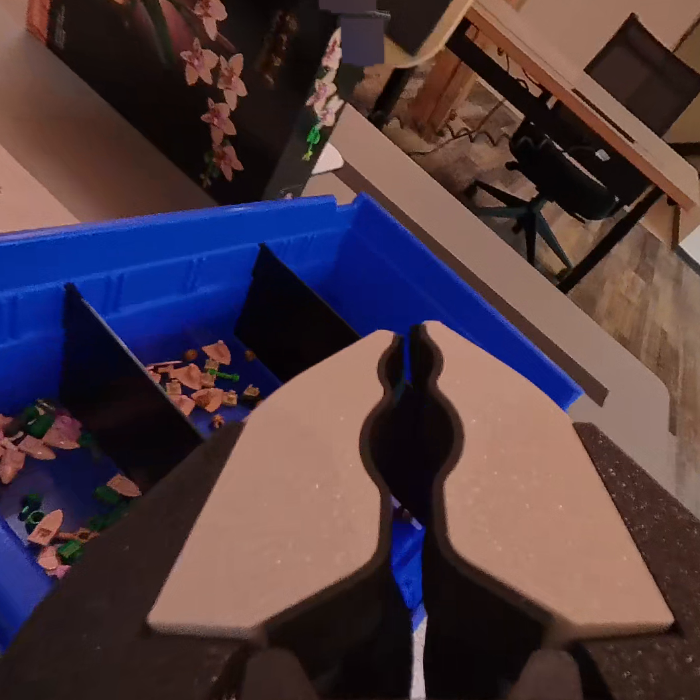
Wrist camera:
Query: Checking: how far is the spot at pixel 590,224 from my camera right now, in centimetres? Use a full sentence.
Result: The range from the camera to the spot at pixel 590,224 is 352 centimetres.
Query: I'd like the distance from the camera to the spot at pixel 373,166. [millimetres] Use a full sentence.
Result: The camera sees the spot at pixel 373,166 at a depth of 692 millimetres.
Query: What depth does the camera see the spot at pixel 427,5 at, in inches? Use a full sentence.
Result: From the lens, the spot at pixel 427,5 is about 18 inches away.
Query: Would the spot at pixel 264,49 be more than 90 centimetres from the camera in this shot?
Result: No.
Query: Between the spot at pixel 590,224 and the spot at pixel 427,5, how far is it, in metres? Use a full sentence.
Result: Taking depth into account, the spot at pixel 427,5 and the spot at pixel 590,224 are 3.51 metres apart.
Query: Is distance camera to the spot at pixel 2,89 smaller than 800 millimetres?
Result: Yes.
